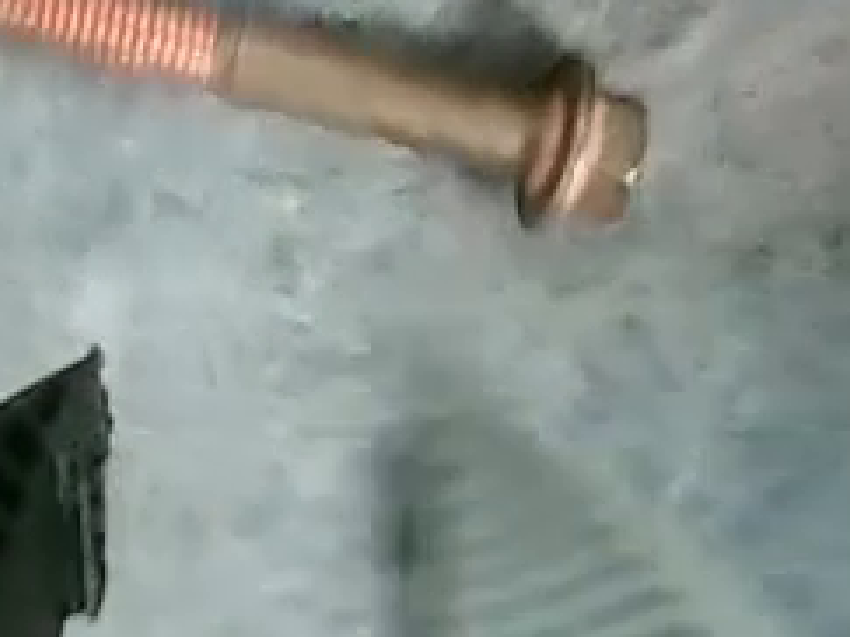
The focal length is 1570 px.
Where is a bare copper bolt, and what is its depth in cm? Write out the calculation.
Location: (564, 141)
Opposite edges: (17, 41), (640, 156)
Size in pixels = sqrt((640 - 17)^2 + (156 - 41)^2) = 634 px
True size ≈ 7.3 cm
Distance = focal length * true size / size in pixels = 1570 * 7.3 / 634 = 18.1 cm
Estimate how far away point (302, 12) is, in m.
0.183
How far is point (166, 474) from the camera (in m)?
0.193
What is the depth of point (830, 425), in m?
0.195
